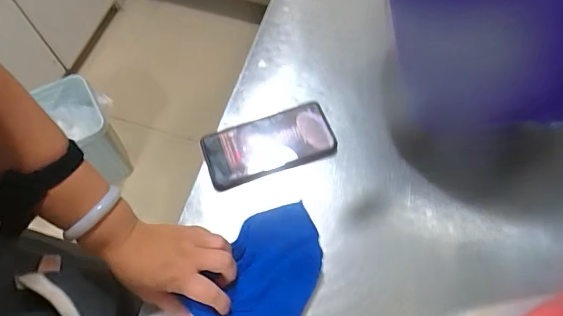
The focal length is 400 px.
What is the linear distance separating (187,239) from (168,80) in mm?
1426

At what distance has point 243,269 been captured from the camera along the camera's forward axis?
1.393 ft

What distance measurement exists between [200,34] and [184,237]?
1466 mm

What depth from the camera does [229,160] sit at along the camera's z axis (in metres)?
0.48

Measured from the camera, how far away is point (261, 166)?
488mm

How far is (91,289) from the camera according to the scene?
1.330 ft

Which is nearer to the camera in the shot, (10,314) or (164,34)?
(10,314)

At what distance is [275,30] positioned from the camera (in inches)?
23.06

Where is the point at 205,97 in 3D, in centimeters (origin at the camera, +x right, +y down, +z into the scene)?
(-32.5, -26.2, 171.1)

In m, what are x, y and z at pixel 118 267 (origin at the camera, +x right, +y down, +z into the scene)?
(-0.157, 0.106, 0.385)

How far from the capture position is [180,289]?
0.39 m

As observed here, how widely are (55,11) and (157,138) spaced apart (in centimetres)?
66.9

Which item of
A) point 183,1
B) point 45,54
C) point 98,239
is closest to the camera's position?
point 98,239

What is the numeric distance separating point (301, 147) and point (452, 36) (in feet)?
0.83

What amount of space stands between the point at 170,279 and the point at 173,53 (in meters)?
1.48

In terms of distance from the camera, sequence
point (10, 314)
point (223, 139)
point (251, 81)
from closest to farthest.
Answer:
point (10, 314) < point (223, 139) < point (251, 81)

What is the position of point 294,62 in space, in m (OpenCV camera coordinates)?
(0.019, -0.135, 0.567)

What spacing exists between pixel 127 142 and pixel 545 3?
1.27 metres

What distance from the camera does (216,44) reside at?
170.7 cm

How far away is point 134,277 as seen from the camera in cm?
38.5

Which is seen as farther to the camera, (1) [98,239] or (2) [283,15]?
(2) [283,15]

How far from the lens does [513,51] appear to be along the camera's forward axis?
51.8 centimetres

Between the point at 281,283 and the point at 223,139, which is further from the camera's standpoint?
the point at 223,139
